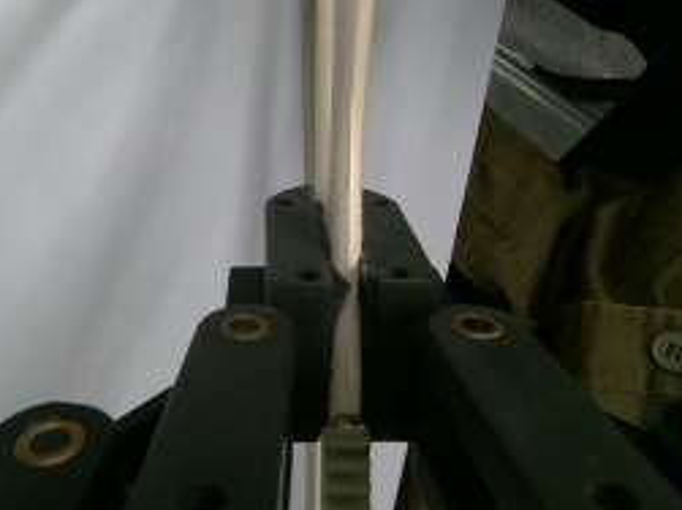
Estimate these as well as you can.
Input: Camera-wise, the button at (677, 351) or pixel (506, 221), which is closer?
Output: the button at (677, 351)
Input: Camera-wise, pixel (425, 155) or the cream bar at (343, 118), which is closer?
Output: the cream bar at (343, 118)
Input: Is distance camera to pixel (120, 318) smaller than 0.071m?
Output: no
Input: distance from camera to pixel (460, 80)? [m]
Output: 0.28m
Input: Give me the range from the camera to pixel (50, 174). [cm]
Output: 17cm
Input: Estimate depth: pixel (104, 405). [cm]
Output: 16cm
